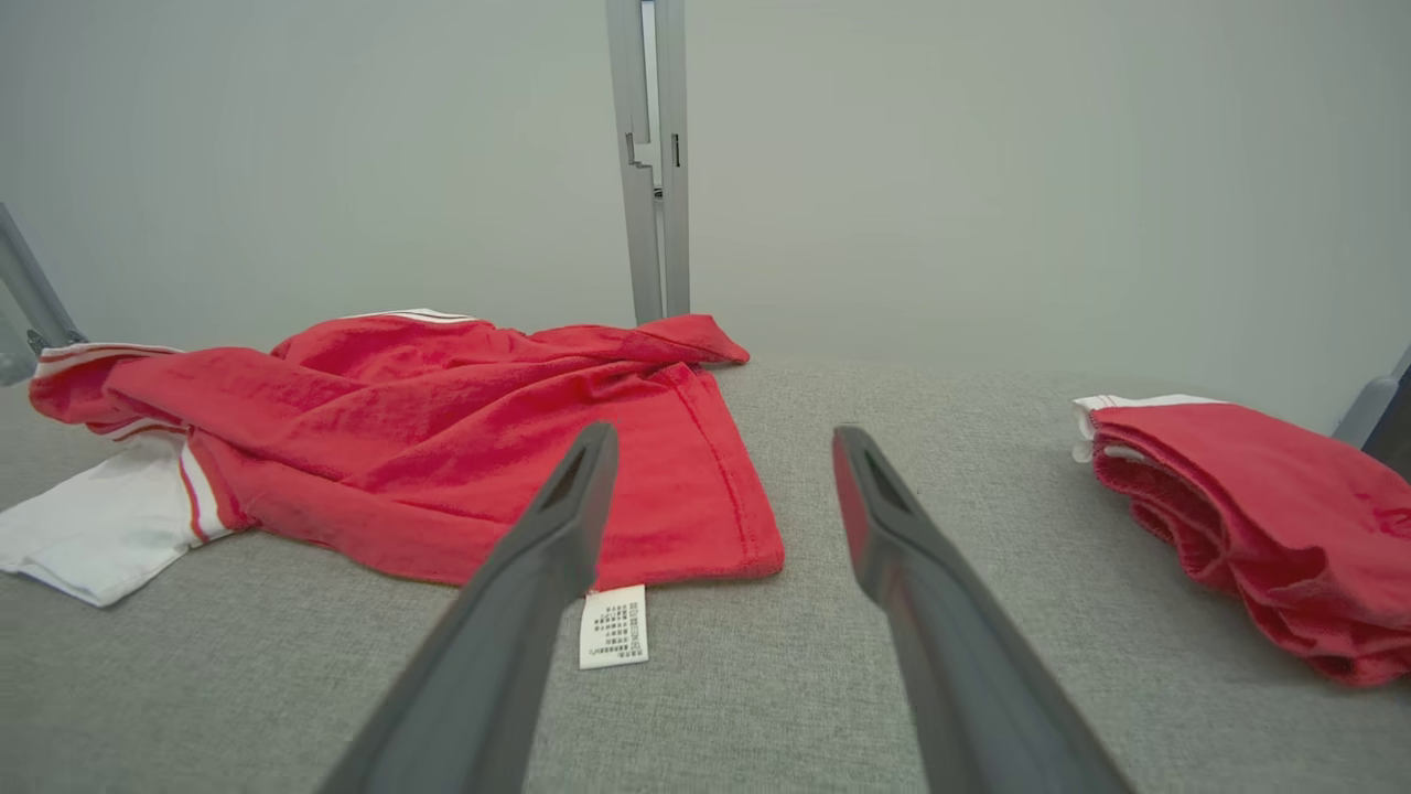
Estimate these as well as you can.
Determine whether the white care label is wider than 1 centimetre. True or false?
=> true
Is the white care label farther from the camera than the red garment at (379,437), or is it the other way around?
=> the red garment
